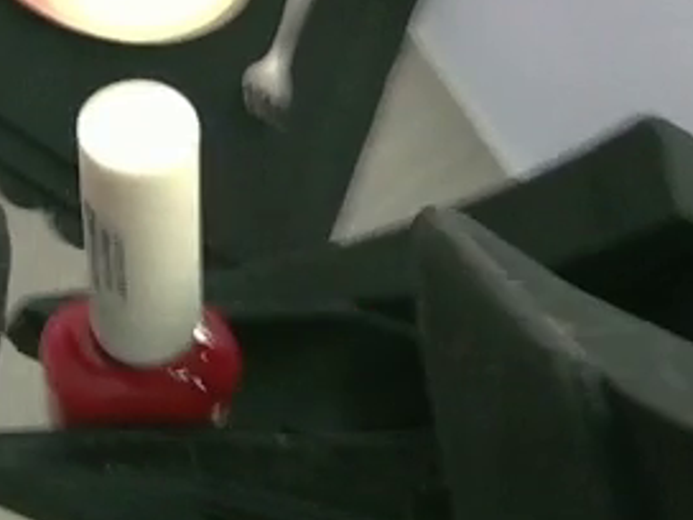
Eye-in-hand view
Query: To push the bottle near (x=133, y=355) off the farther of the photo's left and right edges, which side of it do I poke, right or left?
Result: left
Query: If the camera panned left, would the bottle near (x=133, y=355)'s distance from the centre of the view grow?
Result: no
